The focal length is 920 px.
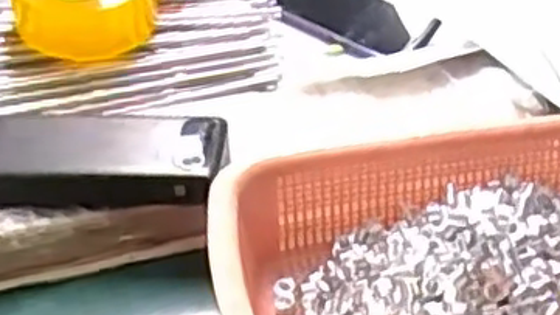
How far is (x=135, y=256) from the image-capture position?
602 millimetres

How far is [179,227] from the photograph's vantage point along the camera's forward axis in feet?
1.985

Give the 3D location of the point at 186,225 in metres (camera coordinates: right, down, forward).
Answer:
(-0.059, 0.044, 0.606)

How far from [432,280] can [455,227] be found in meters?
0.050

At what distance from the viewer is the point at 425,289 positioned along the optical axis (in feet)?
1.681

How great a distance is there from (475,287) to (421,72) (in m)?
0.244

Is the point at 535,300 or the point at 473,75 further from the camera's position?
the point at 473,75

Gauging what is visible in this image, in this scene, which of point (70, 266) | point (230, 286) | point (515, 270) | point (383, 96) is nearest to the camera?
point (230, 286)

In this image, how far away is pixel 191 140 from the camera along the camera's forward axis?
0.599 meters

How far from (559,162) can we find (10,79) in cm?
39.3

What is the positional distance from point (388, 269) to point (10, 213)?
0.756ft

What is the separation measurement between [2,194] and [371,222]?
225 millimetres

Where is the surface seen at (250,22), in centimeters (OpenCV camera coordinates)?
(-2.2, -10.7, 74.4)

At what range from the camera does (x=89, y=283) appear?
23.38 inches

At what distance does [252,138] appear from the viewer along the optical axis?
679mm

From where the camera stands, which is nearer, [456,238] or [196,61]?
[456,238]

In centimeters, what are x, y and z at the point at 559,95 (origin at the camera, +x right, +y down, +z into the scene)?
(21.5, -4.8, 69.0)

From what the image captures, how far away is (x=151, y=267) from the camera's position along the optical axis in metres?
0.604

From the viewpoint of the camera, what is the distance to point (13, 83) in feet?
2.268

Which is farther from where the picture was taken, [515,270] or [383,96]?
[383,96]

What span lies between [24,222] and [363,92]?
25.3 cm

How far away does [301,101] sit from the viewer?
2.255ft

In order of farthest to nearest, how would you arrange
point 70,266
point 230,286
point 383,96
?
point 383,96 > point 70,266 > point 230,286
